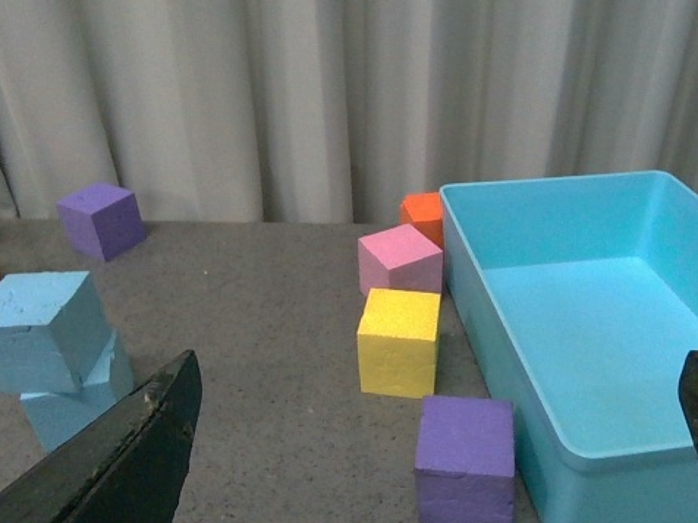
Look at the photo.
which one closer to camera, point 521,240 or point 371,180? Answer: Point 521,240
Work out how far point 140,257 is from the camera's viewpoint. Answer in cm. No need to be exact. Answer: 66 centimetres
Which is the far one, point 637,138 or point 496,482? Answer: Point 637,138
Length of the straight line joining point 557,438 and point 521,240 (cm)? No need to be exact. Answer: 32 centimetres
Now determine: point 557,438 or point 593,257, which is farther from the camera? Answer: Point 593,257
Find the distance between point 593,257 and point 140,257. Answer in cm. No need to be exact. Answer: 49 centimetres
